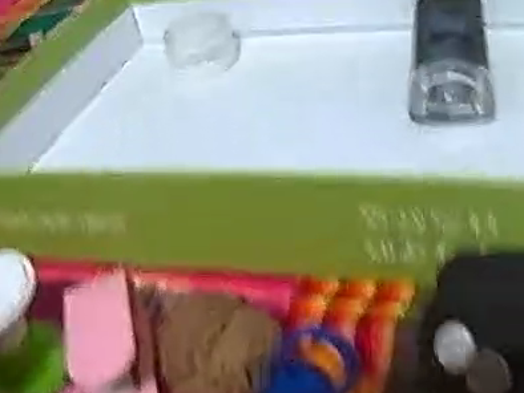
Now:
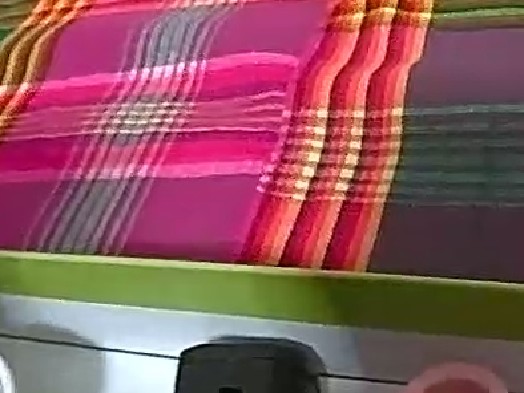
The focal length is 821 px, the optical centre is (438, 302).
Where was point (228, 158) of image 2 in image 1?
out of view
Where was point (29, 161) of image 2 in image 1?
out of view
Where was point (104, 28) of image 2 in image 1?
out of view
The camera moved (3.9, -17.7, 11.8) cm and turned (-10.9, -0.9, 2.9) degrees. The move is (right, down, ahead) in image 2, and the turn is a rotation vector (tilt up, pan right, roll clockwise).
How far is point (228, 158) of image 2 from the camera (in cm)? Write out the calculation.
In image 1: out of view, so can't triangulate
Depth by eye ≈ 20.2 cm
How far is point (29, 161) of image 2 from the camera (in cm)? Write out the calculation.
In image 1: out of view, so can't triangulate
Depth by eye ≈ 21.6 cm
